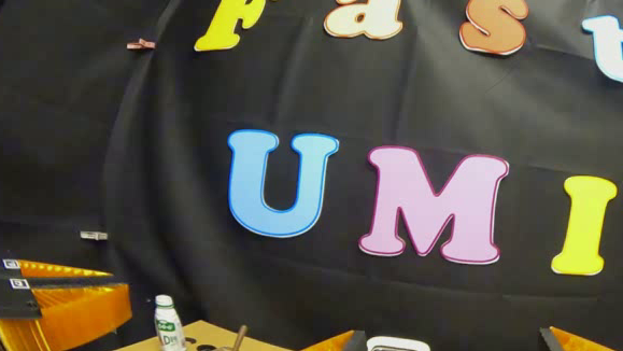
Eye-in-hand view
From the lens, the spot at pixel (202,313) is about 1.002 meters away.
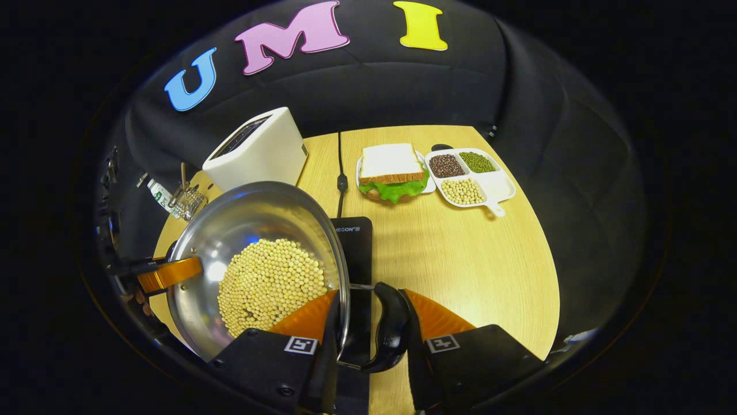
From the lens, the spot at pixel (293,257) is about 0.207 meters away.
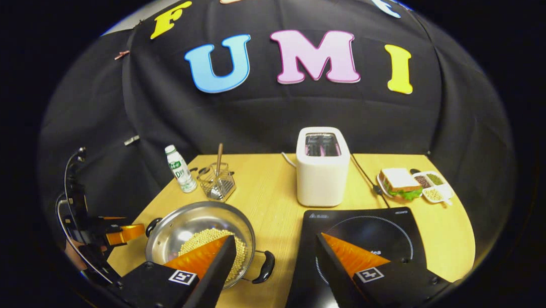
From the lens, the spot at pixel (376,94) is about 0.634 meters away.
